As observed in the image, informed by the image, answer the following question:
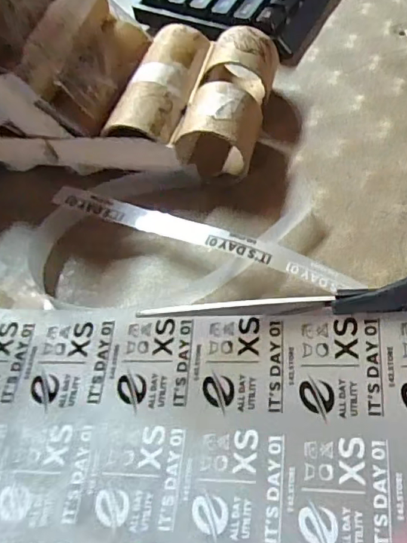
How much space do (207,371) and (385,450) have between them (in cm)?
7.8

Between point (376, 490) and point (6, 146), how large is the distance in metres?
0.27

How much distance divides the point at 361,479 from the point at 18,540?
5.32 inches

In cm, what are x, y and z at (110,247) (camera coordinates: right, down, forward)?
(-4.8, -1.4, 28.3)

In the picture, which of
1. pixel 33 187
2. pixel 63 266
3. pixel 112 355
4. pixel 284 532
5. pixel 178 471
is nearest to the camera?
pixel 284 532

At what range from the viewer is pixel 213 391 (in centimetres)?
20.5

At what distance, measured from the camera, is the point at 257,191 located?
0.28m

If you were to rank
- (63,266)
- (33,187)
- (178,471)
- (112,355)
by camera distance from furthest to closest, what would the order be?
(33,187)
(63,266)
(112,355)
(178,471)

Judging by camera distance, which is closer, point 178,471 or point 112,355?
point 178,471

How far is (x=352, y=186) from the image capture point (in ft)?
0.88

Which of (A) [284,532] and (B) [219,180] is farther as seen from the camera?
(B) [219,180]

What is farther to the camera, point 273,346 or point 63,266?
point 63,266

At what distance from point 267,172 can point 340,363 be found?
0.471 ft

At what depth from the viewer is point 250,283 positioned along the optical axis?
250 millimetres

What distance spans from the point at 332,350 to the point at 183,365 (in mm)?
65

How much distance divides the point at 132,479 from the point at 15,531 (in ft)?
0.16

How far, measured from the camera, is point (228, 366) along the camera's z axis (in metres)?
0.20

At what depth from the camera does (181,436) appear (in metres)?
0.20

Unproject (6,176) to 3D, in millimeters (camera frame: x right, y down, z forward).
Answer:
(-120, -62, 332)

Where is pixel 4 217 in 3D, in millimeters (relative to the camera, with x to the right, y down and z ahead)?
(-113, -34, 313)

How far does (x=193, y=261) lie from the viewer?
0.870ft

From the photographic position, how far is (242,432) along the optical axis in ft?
0.64

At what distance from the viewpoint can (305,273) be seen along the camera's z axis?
9.19 inches
